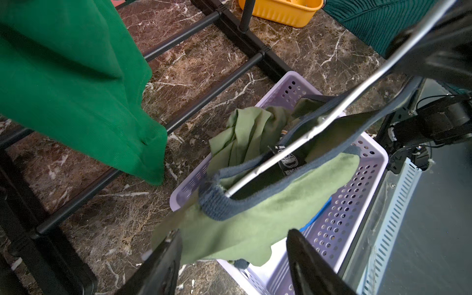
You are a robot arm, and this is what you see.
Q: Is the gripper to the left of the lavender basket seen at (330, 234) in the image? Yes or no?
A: Yes
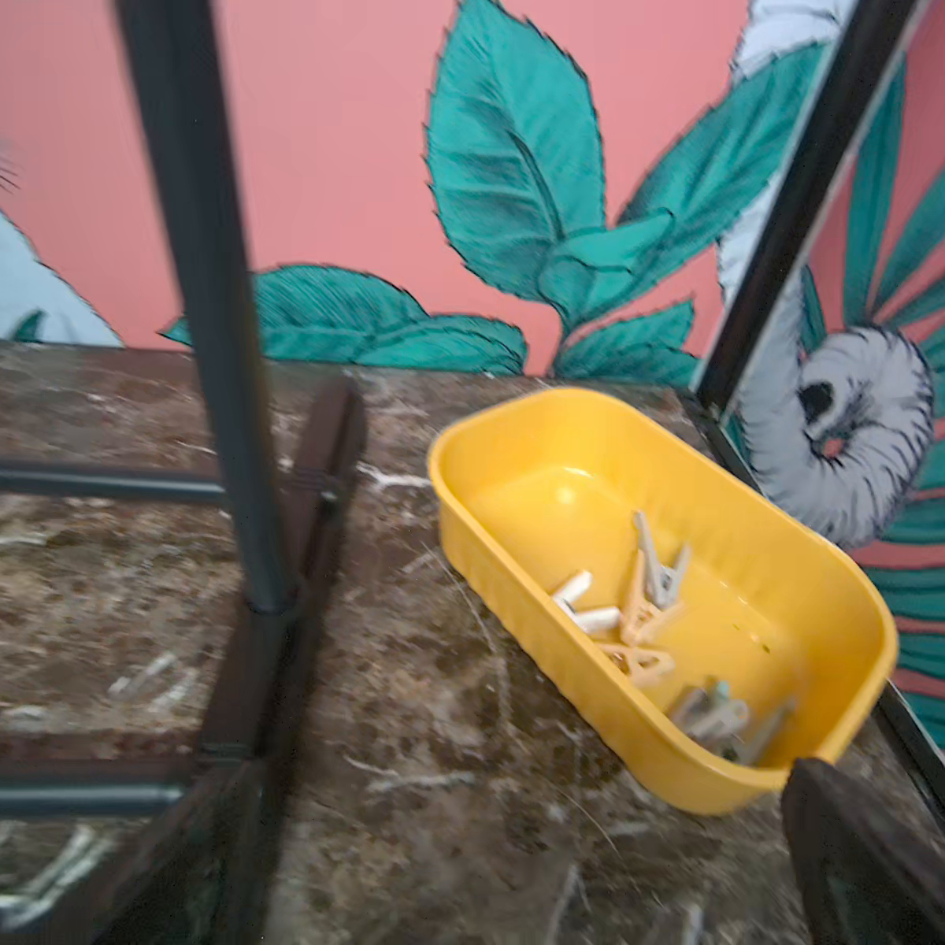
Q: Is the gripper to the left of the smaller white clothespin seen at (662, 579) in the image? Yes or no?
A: Yes
